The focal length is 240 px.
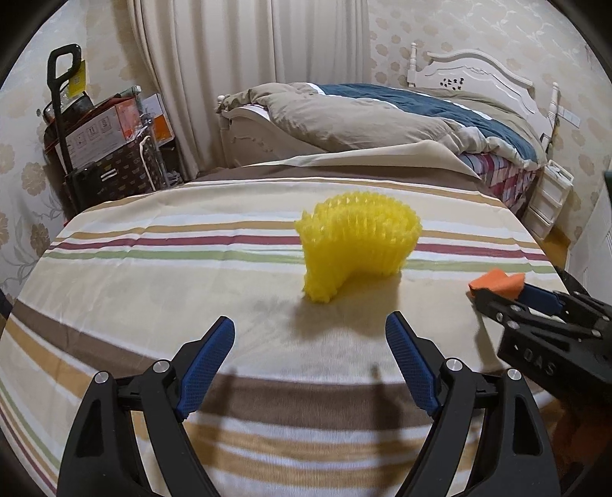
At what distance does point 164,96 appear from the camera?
1.101 metres

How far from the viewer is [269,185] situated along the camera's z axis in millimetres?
274

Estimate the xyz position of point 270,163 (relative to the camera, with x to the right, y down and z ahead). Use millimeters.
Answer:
(-53, -134, 316)

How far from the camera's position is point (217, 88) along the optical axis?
129.8 centimetres

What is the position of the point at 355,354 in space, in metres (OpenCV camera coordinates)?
(0.029, 0.058, 0.130)

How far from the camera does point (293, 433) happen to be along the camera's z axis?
3.84 inches

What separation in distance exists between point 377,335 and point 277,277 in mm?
84

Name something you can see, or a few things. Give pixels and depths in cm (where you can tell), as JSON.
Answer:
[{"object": "bed", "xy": [402, 115], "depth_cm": 38.4}, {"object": "yellow foam net", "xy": [360, 245]}]

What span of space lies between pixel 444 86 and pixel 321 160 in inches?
91.80

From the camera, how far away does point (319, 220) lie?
0.123 meters

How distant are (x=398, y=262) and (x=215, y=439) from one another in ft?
0.510

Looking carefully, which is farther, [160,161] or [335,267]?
[160,161]

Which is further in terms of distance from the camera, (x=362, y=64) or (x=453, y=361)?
(x=362, y=64)

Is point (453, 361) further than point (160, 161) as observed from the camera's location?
No

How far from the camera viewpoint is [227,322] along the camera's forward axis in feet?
0.358

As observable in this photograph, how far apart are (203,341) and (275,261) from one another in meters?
0.104

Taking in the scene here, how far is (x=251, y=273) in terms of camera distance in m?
0.179

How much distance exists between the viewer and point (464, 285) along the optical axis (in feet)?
0.525
